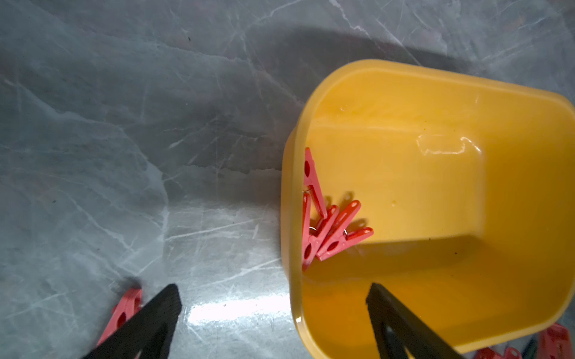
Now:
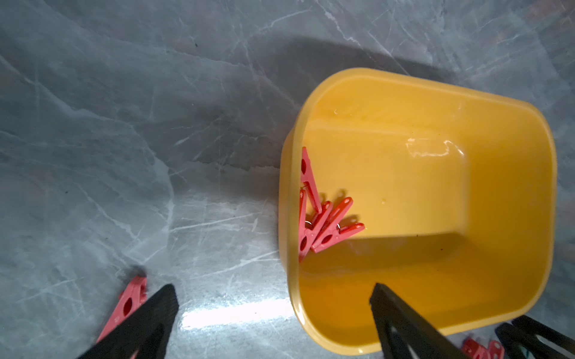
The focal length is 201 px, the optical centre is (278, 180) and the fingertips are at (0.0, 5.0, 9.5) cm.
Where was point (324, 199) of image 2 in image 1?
[329, 202]
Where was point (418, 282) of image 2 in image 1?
[430, 290]
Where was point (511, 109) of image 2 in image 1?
[536, 101]
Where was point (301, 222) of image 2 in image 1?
[305, 228]
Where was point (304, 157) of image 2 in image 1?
[307, 159]
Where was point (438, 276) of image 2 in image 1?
[453, 284]
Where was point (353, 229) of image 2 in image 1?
[361, 234]
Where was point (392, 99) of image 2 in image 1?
[405, 93]
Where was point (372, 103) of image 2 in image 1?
[383, 98]
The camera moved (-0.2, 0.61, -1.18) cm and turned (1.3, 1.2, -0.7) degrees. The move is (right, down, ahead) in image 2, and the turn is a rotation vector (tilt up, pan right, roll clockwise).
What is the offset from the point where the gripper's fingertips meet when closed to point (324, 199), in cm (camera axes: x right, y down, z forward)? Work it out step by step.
In image 1: (329, 202)
Lens distortion: small
Without the rotation = (329, 202) rotated by (-1.3, -1.2, 0.7) degrees = (324, 207)
Disparity in y = 207 - 199 = 8 px, too small to triangulate
Depth by eye ≈ 18.3 cm
Right of the camera = (x - centre x) * depth / focal length = (324 - 278) * 18.3 / 201 = 4.2 cm
Down from the camera = (y - centre y) * depth / focal length = (199 - 180) * 18.3 / 201 = 1.7 cm
From the fingertips = (right, down, depth) - fingertips = (4.2, 1.7, 18.3) - (0.0, 5.0, 9.5) = (4.2, -3.3, 8.8) cm
Is that point where the fingertips would close? no
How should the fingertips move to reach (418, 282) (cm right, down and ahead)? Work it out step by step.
In image 1: (430, 290)
Lens distortion: small
Without the rotation = (430, 290) rotated by (-1.3, -1.2, 0.7) degrees = (424, 296)
Disparity in y = 296 - 282 = 14 px
Pixels from centre = 296 - 180 = 116 px
Depth = (focal length * move down - pixels from centre * move ahead) / disparity = (201 * 0.61 - 116 * (-1.18)) / 14 = (122.61 - (-136.88)) / 14 = 259.49 / 14 = 18.5 cm
Right of the camera ≈ 12.9 cm
Down from the camera ≈ 8.9 cm
From the fingertips = (right, down, depth) - fingertips = (12.9, 8.9, 18.5) - (0.0, 5.0, 9.5) = (12.9, 3.9, 9.0) cm
Is that point where the fingertips would close? no
